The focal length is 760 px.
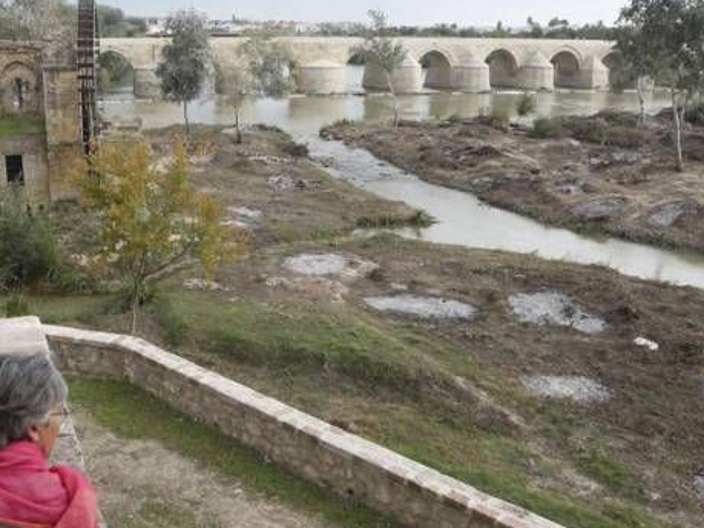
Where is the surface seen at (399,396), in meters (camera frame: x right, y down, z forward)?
(0.61, 1.75, 9.98)

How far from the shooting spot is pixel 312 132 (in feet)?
143

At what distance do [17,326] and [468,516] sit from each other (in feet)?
11.2

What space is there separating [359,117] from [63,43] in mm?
27507

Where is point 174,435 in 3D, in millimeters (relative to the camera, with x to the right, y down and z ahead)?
(-1608, 1544, 6683)

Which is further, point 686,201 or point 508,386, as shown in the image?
point 686,201

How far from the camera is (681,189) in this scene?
2582cm

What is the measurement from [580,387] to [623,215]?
13416 mm

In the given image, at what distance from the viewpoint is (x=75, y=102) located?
19.5 metres

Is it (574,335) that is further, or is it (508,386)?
(574,335)

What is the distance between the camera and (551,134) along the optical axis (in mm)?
37948

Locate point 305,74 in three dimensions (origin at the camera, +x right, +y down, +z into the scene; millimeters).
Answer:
(-4004, -16112, 64658)

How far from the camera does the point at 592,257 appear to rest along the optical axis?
65.6 ft

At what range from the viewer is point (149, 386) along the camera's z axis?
24.6ft

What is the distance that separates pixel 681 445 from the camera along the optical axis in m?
9.43

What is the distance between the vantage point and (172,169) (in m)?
11.9

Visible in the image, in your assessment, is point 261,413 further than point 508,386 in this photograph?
No

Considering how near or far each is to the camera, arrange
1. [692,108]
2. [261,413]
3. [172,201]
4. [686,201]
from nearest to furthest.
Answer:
[261,413]
[172,201]
[686,201]
[692,108]

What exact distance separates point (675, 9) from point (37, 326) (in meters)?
29.2

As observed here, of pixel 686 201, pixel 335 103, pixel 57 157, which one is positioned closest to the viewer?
pixel 57 157

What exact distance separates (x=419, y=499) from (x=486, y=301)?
9.26 metres

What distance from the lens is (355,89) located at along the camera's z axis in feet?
244

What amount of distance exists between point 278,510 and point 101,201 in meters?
7.53
